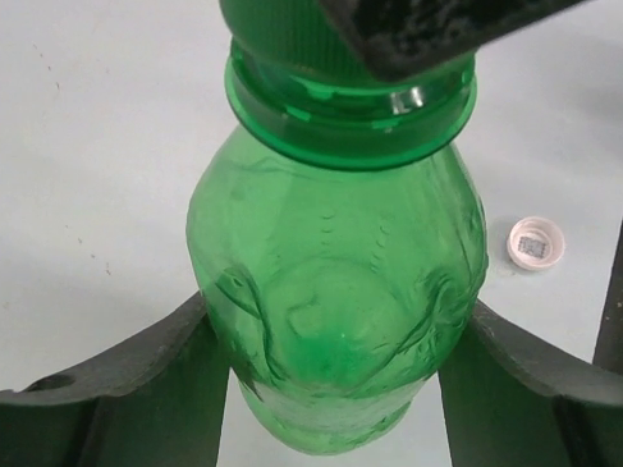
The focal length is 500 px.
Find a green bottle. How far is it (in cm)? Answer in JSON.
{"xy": [337, 247], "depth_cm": 8.4}
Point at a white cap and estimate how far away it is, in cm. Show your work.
Location: (536, 245)
Endpoints: (507, 244), (564, 244)
Apparent size = 564 − 507 = 57 px
Actual size ≈ 3.2 cm
Distance = focal length × actual size / apparent size = 500 × 3.2 / 57 = 28.1 cm
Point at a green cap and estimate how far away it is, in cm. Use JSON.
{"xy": [278, 23], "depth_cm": 6.0}
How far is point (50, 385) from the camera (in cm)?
7.4
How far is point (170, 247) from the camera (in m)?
0.31
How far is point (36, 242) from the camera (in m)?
0.32
